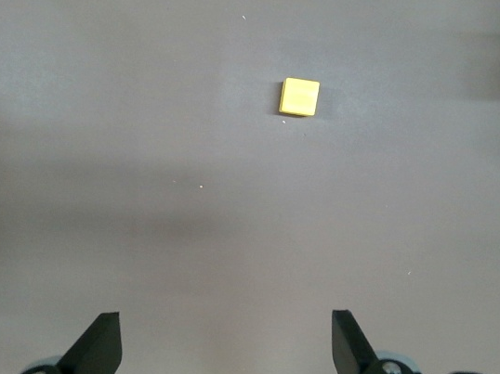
Question: Tell me the width of the yellow block in the real world. Give it in inches.
Answer: Best guess: 2.0 inches.

